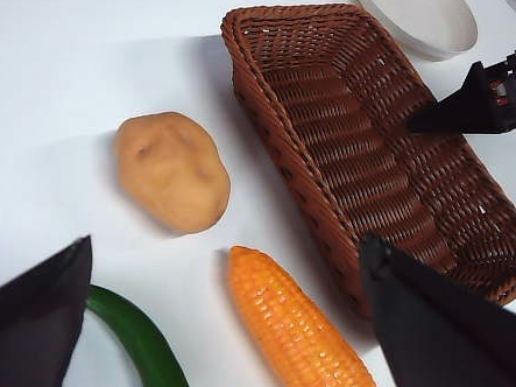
Question: For someone standing behind the camera and facing the same way, is the potato to their left or right of the corn?
Answer: left

Question: Suppose the lens faces south horizontally: is the potato more to the east or west of the image centre?
Answer: east

Question: Working up from the photo's lower edge, would the potato be met later than the corn?
Answer: yes

